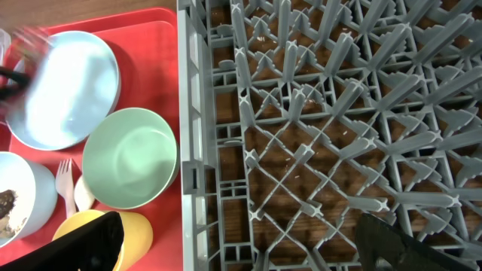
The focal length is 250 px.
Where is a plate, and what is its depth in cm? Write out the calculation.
Pixel: (69, 102)
Edge pixels: (38, 149), (101, 39)
Size in the image = √((101 − 38)² + (149 − 39)²) = 127 px
Real size ≈ 18.1 cm
Depth = focal length × real size ÷ size in the image = 250 × 18.1 ÷ 127 = 35.6 cm
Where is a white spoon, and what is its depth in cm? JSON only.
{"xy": [84, 199], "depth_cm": 32.0}
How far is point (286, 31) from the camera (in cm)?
29.1
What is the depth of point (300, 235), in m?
0.276
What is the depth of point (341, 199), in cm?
27.9
